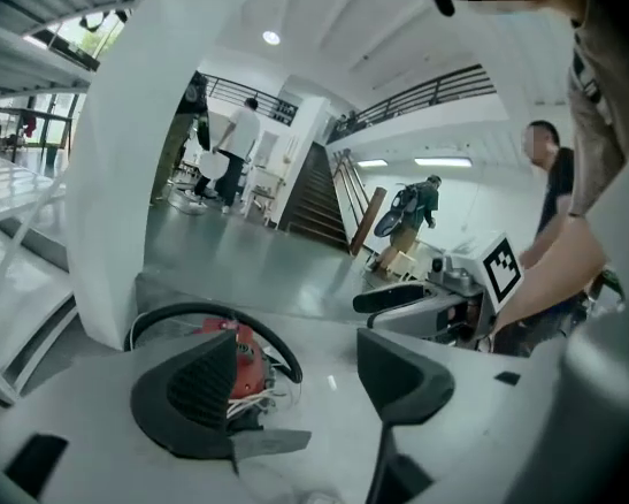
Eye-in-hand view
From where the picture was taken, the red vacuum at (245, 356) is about 0.354 m away.
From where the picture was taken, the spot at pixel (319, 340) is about 0.801 m away.
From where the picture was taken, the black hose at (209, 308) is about 0.468 m away.
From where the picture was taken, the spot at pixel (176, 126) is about 1.056 m away.
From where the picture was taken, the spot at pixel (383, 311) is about 0.166 m away.
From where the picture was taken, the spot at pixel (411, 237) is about 2.220 m away.
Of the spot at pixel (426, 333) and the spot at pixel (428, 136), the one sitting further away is the spot at pixel (428, 136).
